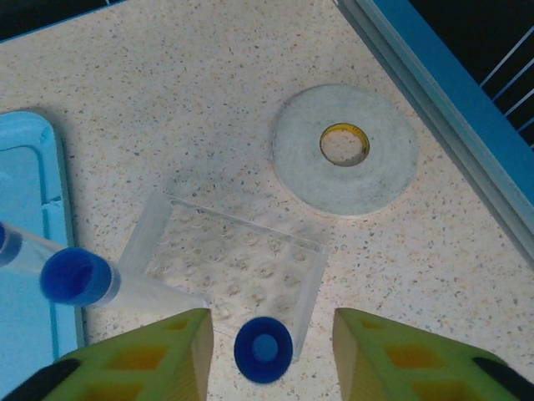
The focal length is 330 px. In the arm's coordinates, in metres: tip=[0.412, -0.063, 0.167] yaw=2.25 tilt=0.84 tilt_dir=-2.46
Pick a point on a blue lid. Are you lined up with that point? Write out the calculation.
Blue lid: at (10, 238)
Where the gripper would land, going straight down: (274, 331)
Offset right in the picture ≈ -0.080 m
Offset up in the picture ≈ 0.026 m
Picture right, in the arm's axes = (cos(yaw), sin(yaw)) = (cos(2.25), sin(2.25)) = (-0.628, 0.778)
Picture up, in the arm's axes = (-sin(yaw), cos(yaw)) = (-0.778, -0.628)
Move = offset right × picture right + offset up × picture up = -0.080 × (-0.628, 0.778) + 0.026 × (-0.778, -0.628) = (0.030, -0.079) m
Target = tip + move = (0.412, -0.063) + (0.030, -0.079) = (0.442, -0.142) m
Length of the move = √(0.030² + (-0.079)²) = 0.085 m
Lined up (within 0.02 m)? 0.085 ≥ 0.02, so no
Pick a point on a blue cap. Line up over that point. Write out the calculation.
Blue cap: at (77, 277)
Where the gripper would land, going straight down: (274, 331)
Offset right in the picture ≈ -0.053 m
Offset up in the picture ≈ 0.013 m
Picture right, in the arm's axes = (cos(yaw), sin(yaw)) = (cos(2.25), sin(2.25)) = (-0.628, 0.778)
Picture up, in the arm's axes = (-sin(yaw), cos(yaw)) = (-0.778, -0.628)
Move = offset right × picture right + offset up × picture up = -0.053 × (-0.628, 0.778) + 0.013 × (-0.778, -0.628) = (0.023, -0.049) m
Target = tip + move = (0.412, -0.063) + (0.023, -0.049) = (0.435, -0.112) m
Length of the move = √(0.023² + (-0.049)²) = 0.054 m
Already lined up (within 0.02 m)? 0.054 ≥ 0.02, so no
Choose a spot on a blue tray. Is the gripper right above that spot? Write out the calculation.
Blue tray: at (39, 330)
Where the gripper would land, going straight down: (274, 331)
Offset right in the picture ≈ -0.168 m
Offset up in the picture ≈ 0.002 m
Picture right, in the arm's axes = (cos(yaw), sin(yaw)) = (cos(2.25), sin(2.25)) = (-0.628, 0.778)
Picture up, in the arm's axes = (-sin(yaw), cos(yaw)) = (-0.778, -0.628)
Move = offset right × picture right + offset up × picture up = -0.168 × (-0.628, 0.778) + 0.002 × (-0.778, -0.628) = (0.104, -0.132) m
Target = tip + move = (0.412, -0.063) + (0.104, -0.132) = (0.516, -0.195) m
Length of the move = √(0.104² + (-0.132)²) = 0.168 m
Lined up (within 0.02 m)? 0.168 ≥ 0.02, so no
